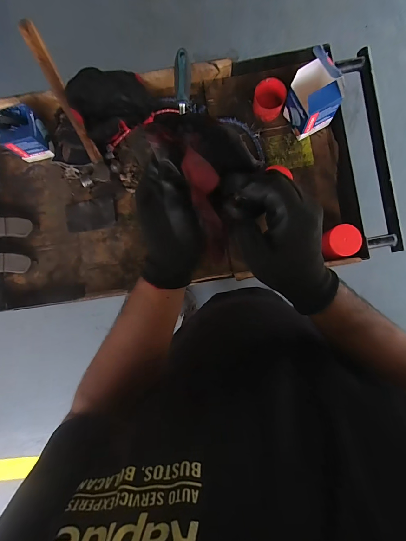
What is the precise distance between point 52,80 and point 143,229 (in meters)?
0.55

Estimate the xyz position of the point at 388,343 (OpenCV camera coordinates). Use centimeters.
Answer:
(20.2, 7.9, 29.9)

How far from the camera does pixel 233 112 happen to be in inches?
24.90

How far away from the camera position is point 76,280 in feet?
2.05

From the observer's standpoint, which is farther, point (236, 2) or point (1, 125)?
point (236, 2)

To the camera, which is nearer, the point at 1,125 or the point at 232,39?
the point at 1,125

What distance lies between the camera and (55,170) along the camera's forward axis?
658mm

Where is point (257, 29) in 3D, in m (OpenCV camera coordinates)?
(0.310, -1.380, 1.573)

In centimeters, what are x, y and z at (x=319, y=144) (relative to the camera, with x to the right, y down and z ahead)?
(26.1, -28.4, 61.8)

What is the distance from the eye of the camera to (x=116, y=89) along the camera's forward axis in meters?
0.61

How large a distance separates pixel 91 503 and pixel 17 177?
726 millimetres

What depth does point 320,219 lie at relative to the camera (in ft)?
0.80

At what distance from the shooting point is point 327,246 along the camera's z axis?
0.55 meters

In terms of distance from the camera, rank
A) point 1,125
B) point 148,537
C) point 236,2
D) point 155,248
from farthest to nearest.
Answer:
point 236,2, point 1,125, point 155,248, point 148,537

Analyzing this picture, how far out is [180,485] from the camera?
0.554 ft

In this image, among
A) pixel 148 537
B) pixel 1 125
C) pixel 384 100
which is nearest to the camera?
pixel 148 537

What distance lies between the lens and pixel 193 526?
151mm

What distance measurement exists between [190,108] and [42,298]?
55.5 cm

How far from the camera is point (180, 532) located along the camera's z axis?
5.86 inches

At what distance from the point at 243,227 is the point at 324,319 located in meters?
0.13

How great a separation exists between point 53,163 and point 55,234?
0.17 meters

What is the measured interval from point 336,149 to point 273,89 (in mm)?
187

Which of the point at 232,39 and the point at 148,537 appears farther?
the point at 232,39
